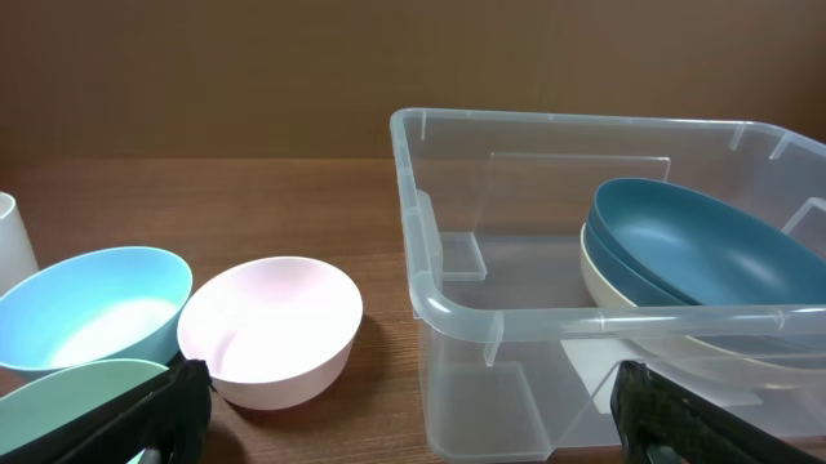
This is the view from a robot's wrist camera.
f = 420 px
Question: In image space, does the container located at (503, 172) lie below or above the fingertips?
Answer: above

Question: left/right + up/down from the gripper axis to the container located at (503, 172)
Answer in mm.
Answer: 88 mm right and 55 mm down

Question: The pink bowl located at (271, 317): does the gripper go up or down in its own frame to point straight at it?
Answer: down

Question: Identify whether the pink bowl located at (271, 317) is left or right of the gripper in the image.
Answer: left

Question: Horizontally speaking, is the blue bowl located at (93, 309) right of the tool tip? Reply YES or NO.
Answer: NO

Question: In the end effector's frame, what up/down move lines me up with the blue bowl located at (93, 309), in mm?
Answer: 125 mm down

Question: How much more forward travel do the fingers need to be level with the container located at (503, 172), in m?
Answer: 0.324 m

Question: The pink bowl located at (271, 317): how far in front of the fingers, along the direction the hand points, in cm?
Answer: 19.5 cm

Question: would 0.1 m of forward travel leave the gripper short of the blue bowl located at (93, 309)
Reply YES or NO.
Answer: YES

